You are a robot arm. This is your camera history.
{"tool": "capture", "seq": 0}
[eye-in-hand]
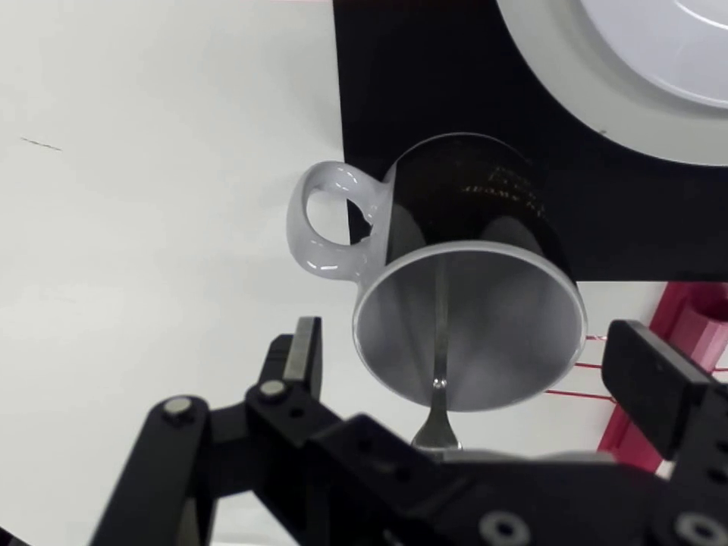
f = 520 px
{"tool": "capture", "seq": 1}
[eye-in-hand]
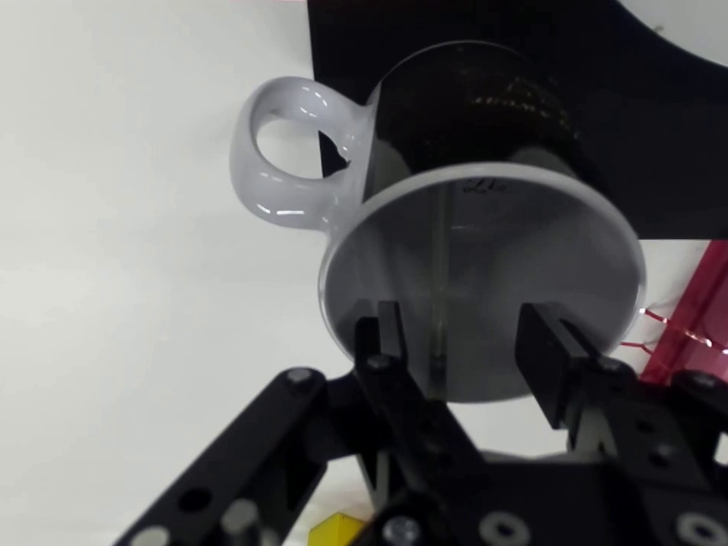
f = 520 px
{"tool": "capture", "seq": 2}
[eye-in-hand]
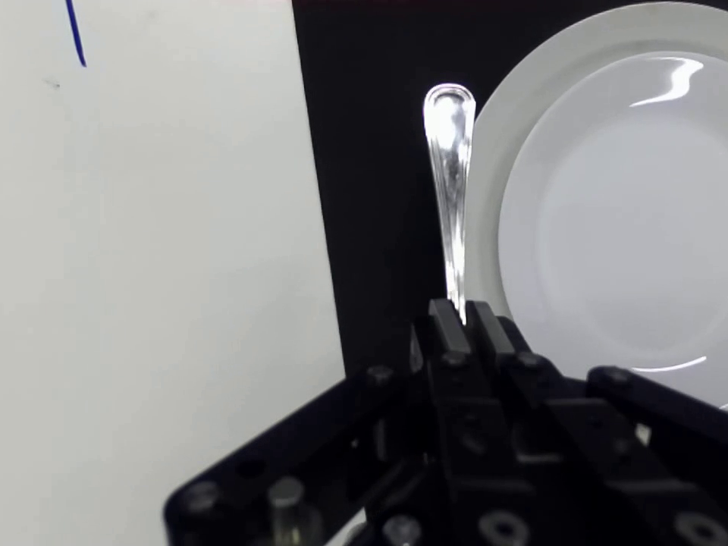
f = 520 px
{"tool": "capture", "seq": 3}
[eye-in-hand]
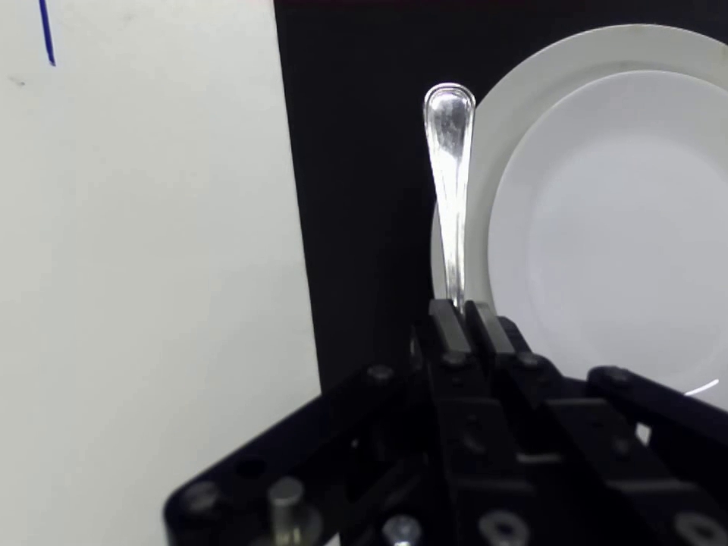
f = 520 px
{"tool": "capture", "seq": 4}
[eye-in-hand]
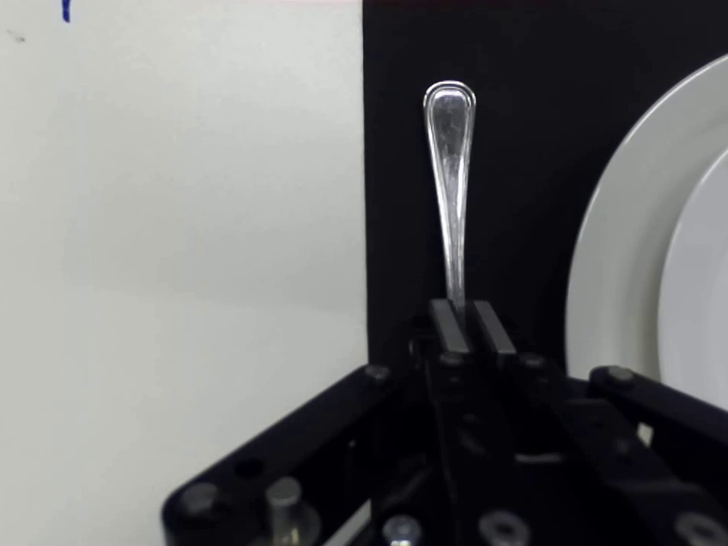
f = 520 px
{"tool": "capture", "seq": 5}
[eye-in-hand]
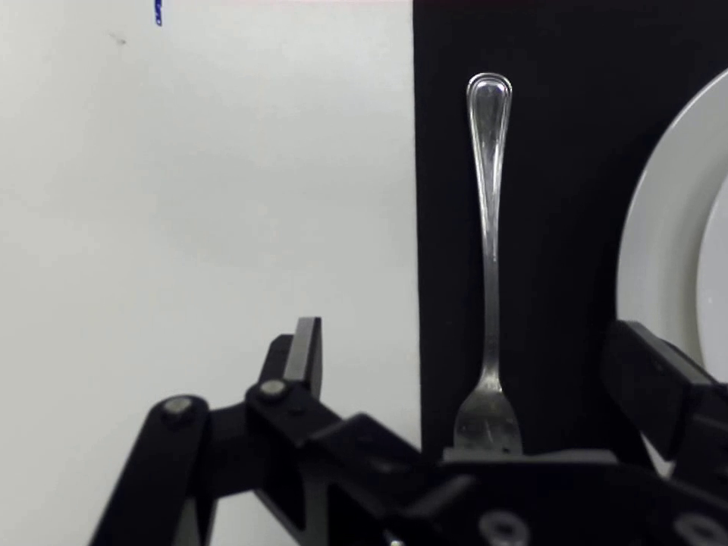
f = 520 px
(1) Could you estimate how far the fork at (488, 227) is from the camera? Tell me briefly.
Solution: The depth of the fork at (488, 227) is 20.3 centimetres.
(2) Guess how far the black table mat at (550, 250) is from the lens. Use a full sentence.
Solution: The depth of the black table mat at (550, 250) is 20.4 centimetres.
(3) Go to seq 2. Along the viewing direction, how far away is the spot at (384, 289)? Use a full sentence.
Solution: From the lens, the spot at (384, 289) is about 27.5 centimetres away.
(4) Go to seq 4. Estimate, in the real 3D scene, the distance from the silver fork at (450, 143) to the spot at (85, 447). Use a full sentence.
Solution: The spot at (85, 447) lies at a distance from the silver fork at (450, 143) of about 15.1 centimetres.
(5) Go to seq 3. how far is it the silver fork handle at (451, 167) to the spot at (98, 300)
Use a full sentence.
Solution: The segment joining the silver fork handle at (451, 167) and the spot at (98, 300) has a length of 16.6 centimetres.
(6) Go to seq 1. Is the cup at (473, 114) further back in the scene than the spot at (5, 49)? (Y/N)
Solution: N
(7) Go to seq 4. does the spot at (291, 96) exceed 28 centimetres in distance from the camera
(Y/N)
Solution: N
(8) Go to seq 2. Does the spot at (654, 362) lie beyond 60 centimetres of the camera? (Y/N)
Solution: N
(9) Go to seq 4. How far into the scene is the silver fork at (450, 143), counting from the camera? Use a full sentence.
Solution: The distance from the camera to the silver fork at (450, 143) is 18.0 centimetres.
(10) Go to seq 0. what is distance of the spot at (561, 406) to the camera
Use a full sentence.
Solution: The camera sees the spot at (561, 406) at a depth of 37.4 centimetres.
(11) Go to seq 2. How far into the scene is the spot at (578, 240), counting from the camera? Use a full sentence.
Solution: Along the camera's viewing axis, the spot at (578, 240) is 27.8 centimetres out.
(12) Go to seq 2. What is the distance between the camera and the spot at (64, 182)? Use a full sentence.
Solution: Looking through the camera, the spot at (64, 182) is about 24.9 centimetres away.
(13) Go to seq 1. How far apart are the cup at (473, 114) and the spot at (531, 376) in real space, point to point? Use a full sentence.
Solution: The distance separating the cup at (473, 114) and the spot at (531, 376) is roughly 7.7 centimetres.
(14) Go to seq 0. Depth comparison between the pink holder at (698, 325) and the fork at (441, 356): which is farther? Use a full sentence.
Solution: From the camera's viewpoint, the farther of the pink holder at (698, 325) and the fork at (441, 356) is the pink holder.
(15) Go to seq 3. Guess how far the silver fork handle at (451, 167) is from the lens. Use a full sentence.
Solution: The range from the camera to the silver fork handle at (451, 167) is 18.5 centimetres.
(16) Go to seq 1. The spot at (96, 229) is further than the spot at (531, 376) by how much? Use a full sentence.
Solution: The additional distance from the camera to the spot at (96, 229), beyond the spot at (531, 376), is 11.1 centimetres.
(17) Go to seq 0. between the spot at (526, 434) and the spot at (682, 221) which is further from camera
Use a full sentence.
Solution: Of the spot at (526, 434) and the spot at (682, 221), the one sitting further away is the spot at (526, 434).
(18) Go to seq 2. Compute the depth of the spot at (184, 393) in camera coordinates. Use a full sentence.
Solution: The spot at (184, 393) lies at roughly 26.5 centimetres from the camera.
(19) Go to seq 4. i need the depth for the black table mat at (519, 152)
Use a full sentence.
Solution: The black table mat at (519, 152) has a depth from the camera of 18.6 centimetres.
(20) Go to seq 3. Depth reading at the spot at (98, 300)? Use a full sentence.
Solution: Judging by eye, the spot at (98, 300) is 23.3 centimetres from the camera.
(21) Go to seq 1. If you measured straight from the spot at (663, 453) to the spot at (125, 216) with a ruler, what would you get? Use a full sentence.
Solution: The spot at (663, 453) and the spot at (125, 216) are 24.6 centimetres apart.
